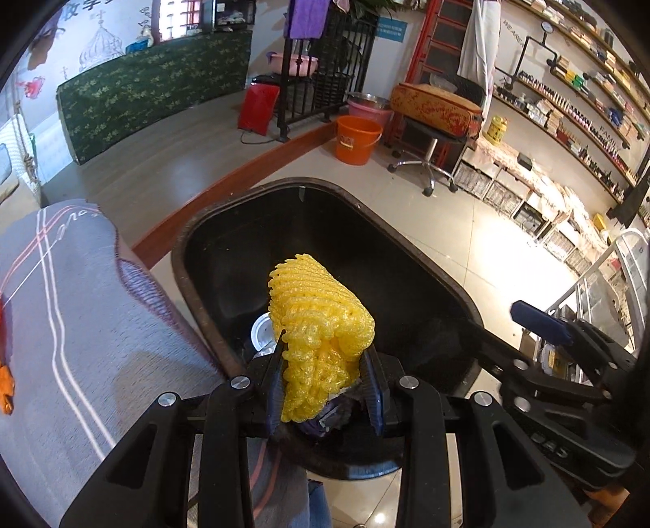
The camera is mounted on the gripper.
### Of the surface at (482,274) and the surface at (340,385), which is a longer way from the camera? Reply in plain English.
The surface at (482,274) is further.

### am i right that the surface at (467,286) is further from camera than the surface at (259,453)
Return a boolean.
true

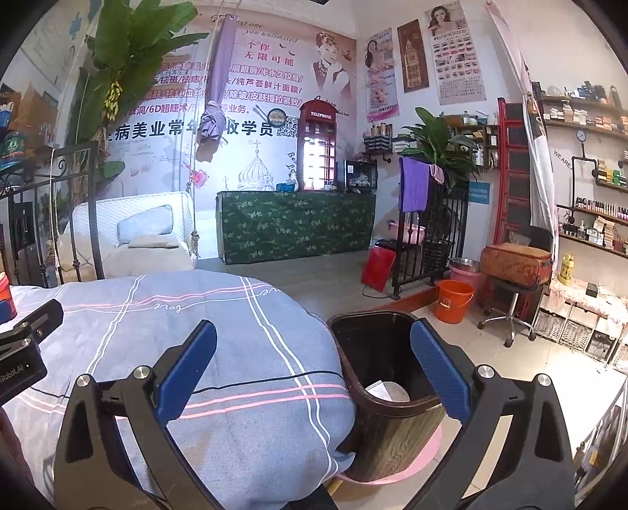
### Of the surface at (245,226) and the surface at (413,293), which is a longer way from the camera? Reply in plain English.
The surface at (245,226) is further.

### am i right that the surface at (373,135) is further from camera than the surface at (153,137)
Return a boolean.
true

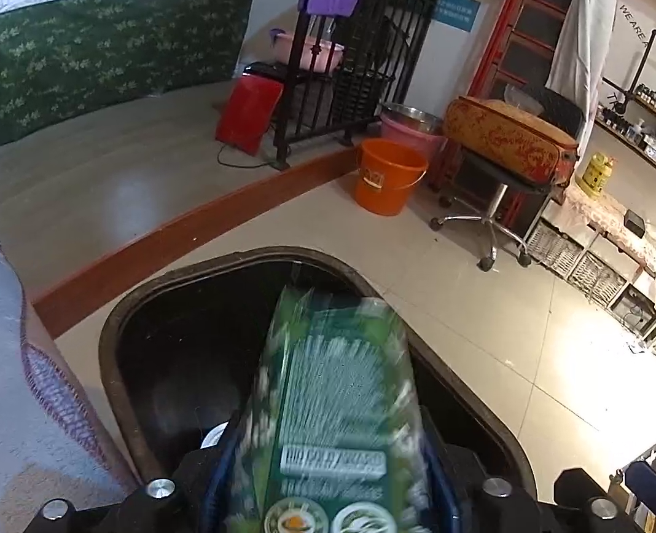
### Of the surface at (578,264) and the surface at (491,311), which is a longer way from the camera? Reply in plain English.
The surface at (578,264) is further.

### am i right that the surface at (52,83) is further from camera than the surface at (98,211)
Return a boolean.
true

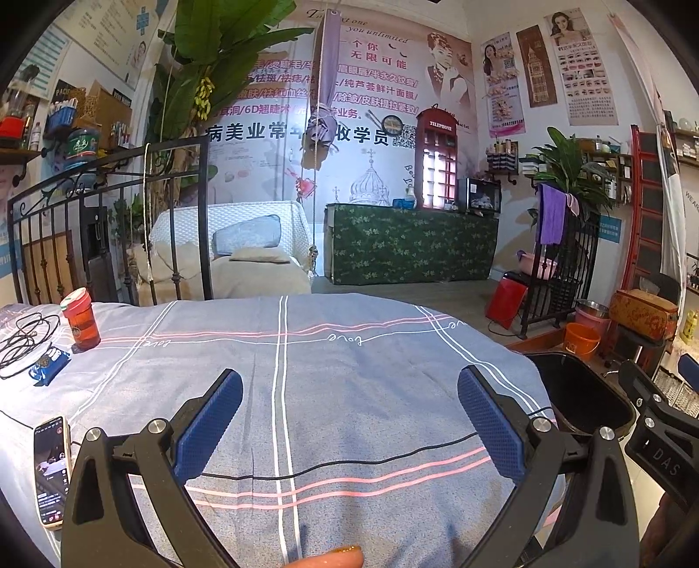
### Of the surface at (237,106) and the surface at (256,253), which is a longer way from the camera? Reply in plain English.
The surface at (237,106) is further.

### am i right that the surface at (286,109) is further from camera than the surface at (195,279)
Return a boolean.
true

